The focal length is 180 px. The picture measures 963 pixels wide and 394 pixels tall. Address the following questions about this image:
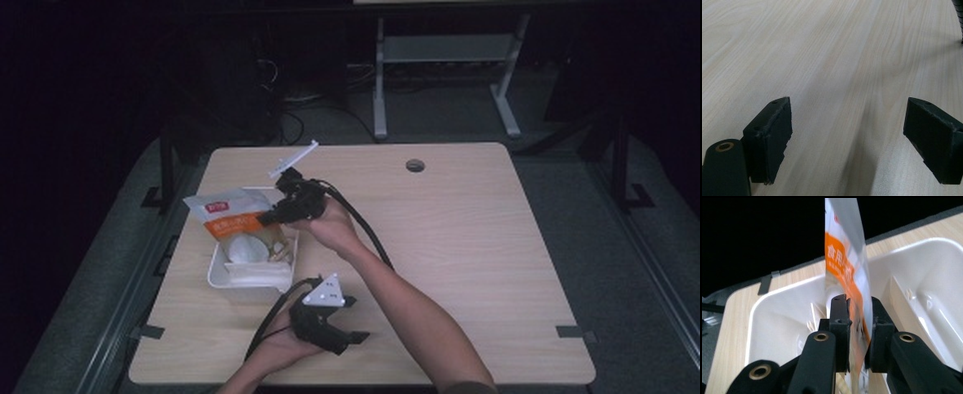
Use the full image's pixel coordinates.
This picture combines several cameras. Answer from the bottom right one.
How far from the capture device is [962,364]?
0.192 m

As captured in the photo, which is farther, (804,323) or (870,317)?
(804,323)

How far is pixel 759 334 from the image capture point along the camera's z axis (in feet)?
0.643

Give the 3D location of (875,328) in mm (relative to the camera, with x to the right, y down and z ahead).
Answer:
(18, 14, 75)

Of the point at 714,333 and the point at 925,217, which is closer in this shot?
the point at 925,217

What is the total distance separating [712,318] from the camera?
126.4 centimetres

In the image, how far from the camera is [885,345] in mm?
75

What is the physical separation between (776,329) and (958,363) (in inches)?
8.58

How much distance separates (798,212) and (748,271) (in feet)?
1.650

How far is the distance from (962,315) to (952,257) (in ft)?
0.217

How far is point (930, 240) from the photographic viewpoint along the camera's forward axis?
193 millimetres

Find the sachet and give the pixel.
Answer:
(845, 247)

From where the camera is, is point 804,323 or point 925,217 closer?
point 804,323

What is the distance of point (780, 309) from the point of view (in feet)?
0.746

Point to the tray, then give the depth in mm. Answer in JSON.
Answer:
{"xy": [950, 291], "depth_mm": 207}

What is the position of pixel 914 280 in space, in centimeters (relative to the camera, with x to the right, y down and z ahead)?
(11.1, -2.2, 23.7)

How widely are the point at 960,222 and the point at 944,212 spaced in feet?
2.932

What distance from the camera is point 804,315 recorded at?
0.816ft

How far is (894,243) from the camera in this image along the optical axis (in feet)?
1.106
